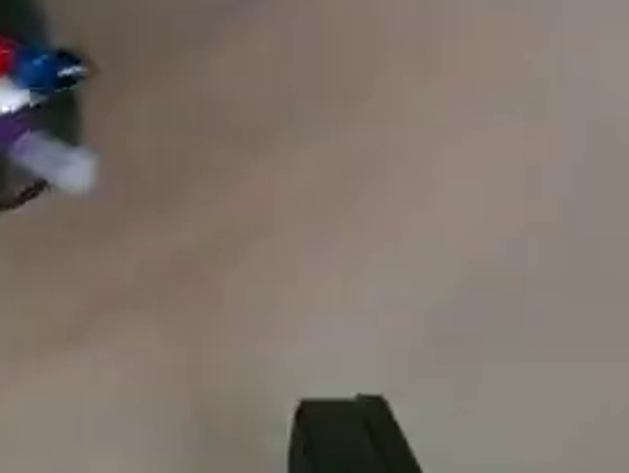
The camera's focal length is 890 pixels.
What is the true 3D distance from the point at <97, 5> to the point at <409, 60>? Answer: Estimated: 7.4 in.
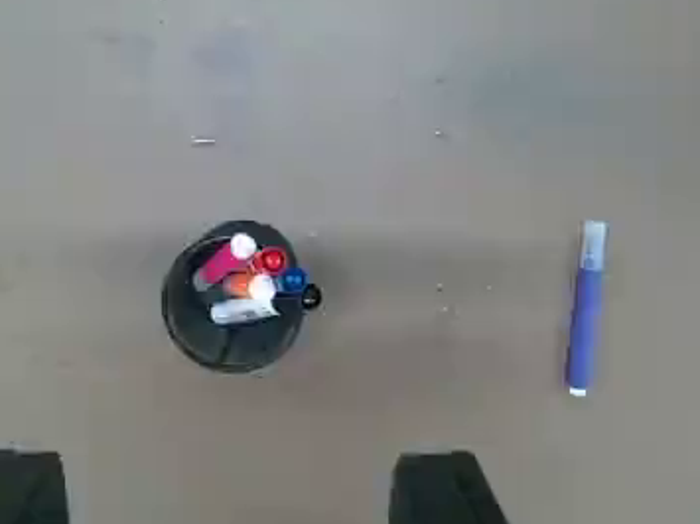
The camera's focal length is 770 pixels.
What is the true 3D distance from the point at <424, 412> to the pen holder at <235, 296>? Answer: Estimated: 8.3 in.
